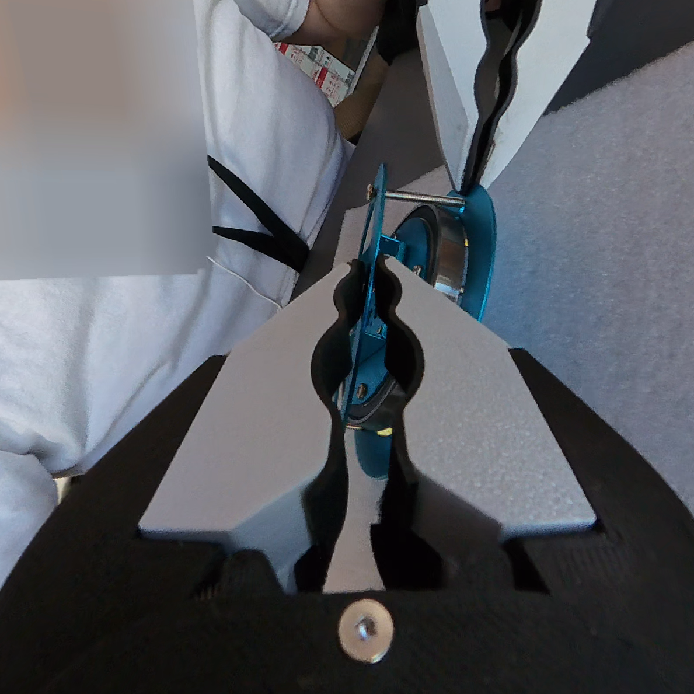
Of the surface at (520,274) and the surface at (567,438), the shallower in depth is the surface at (567,438).
For the surface at (468,48) versus the surface at (98,384), closer to the camera is the surface at (468,48).
The range from the camera to the surface at (396,569) is 18.7 centimeters.
Seen from the camera, the surface at (448,506) lies at a depth of 6.9 centimeters.
The depth at the surface at (299,381) is 9.1 centimeters.
The actual distance between the surface at (448,506) and the surface at (567,438) is close to 2.4 centimeters.
